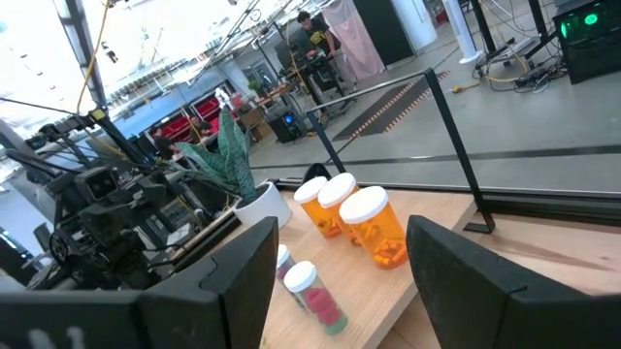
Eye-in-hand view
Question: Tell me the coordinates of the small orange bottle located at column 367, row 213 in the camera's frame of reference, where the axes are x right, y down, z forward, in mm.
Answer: (46, 32, 268)

